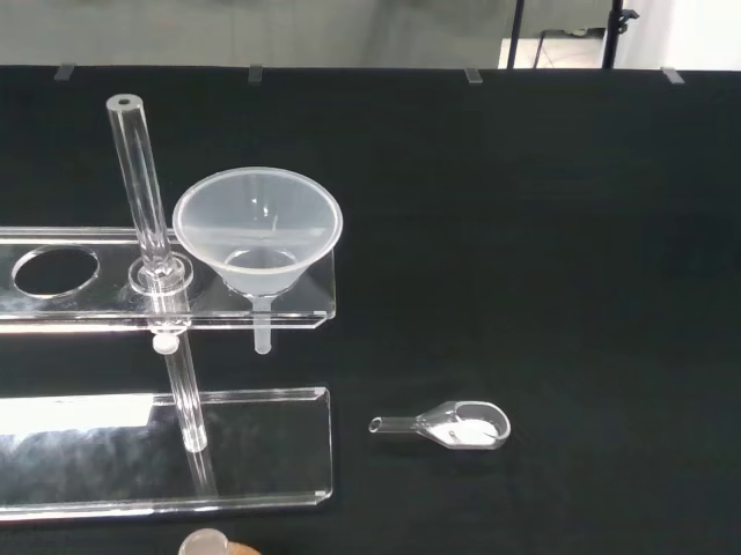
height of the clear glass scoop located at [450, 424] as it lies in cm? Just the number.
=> 2.2
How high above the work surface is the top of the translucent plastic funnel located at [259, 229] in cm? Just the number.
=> 21.6
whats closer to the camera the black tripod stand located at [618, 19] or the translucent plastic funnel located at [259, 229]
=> translucent plastic funnel
